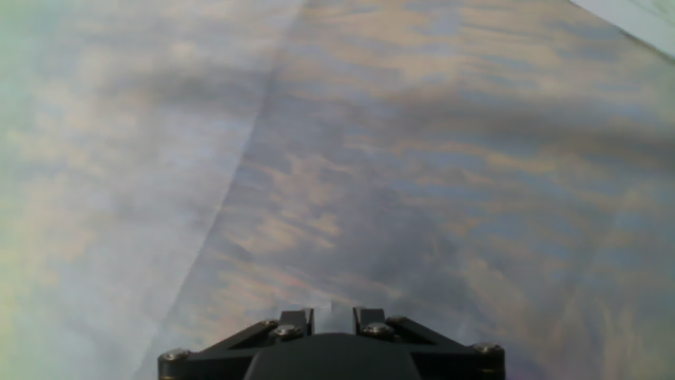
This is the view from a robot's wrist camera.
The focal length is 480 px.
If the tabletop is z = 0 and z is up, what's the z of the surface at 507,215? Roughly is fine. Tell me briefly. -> The surface at 507,215 is 0 centimetres above the tabletop.
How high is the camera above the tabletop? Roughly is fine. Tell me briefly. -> The lens's height over the tabletop is 27 centimetres.
